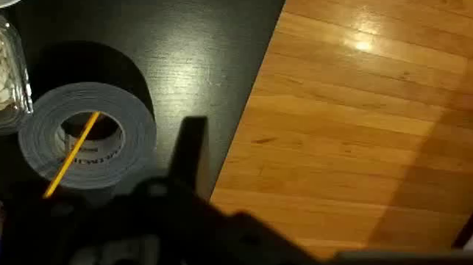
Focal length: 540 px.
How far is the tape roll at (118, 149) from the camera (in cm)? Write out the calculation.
True size ≈ 15.3 cm
Opposite edges: (18, 135), (155, 135)
Size in the image = 155 - 18 = 137 px
Depth = focal length * true size / size in the image = 540 * 15.3 / 137 = 60.3 cm
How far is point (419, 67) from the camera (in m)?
1.71
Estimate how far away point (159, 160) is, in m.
0.73
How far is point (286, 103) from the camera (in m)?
1.66
